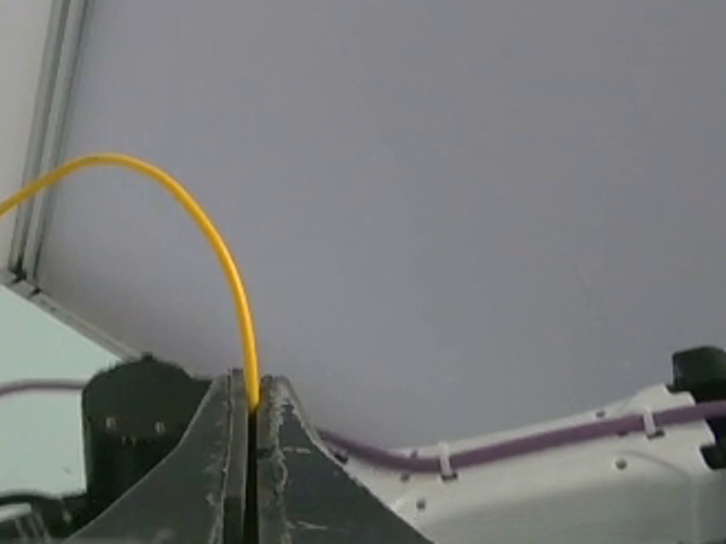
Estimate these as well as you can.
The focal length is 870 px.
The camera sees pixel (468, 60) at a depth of 787 mm.
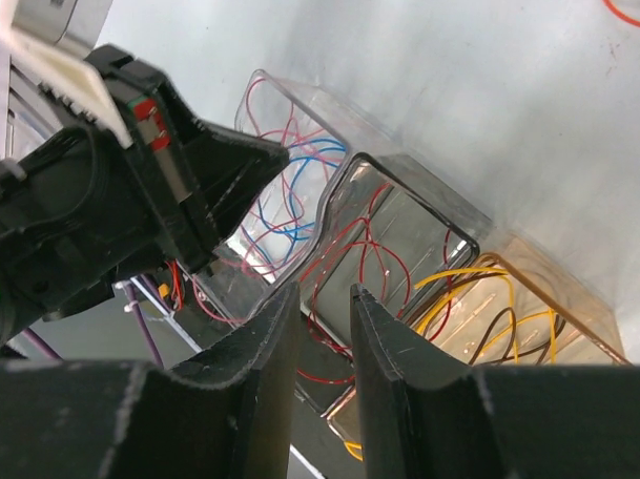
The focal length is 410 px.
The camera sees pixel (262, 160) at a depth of 246 mm.
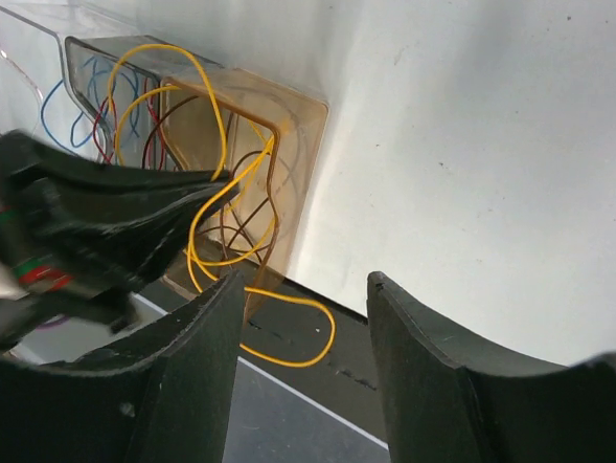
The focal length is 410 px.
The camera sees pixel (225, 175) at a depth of 246 mm.
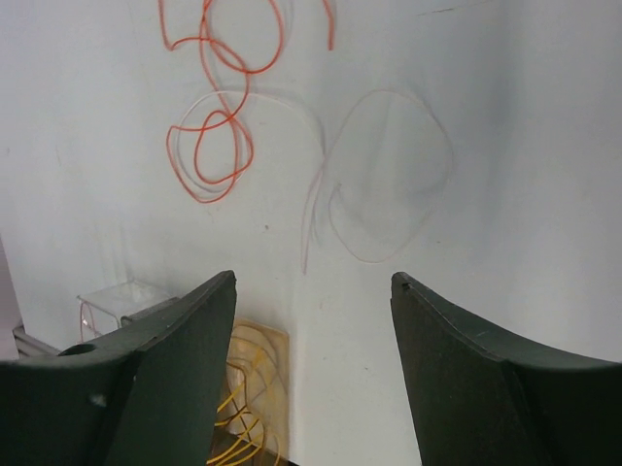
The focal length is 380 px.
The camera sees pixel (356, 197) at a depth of 280 mm.
